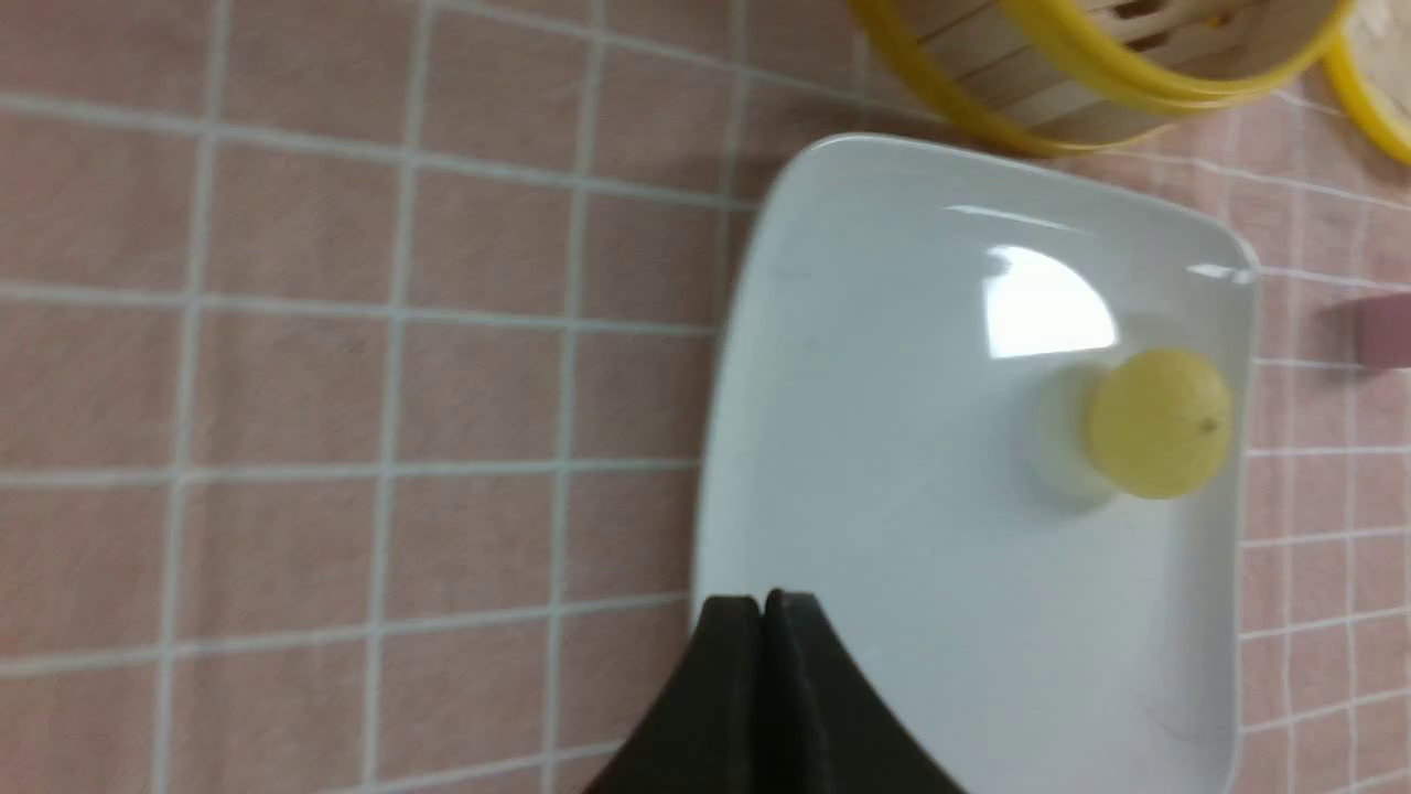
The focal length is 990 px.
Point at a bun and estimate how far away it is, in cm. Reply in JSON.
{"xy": [1156, 421], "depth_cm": 34.5}
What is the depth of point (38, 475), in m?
0.22
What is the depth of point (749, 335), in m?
0.29
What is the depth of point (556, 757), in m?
0.28
